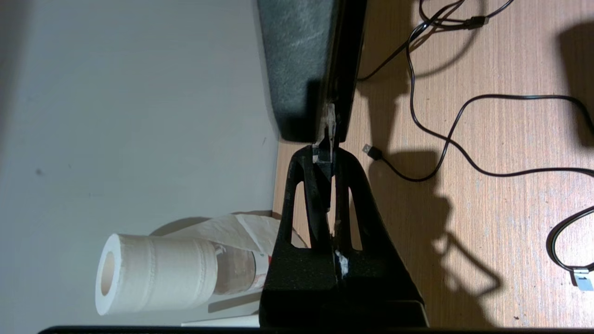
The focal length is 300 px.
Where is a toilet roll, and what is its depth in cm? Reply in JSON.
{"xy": [158, 269], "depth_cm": 31.0}
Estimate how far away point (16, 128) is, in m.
0.322
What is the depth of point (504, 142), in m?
0.316
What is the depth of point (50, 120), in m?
0.344
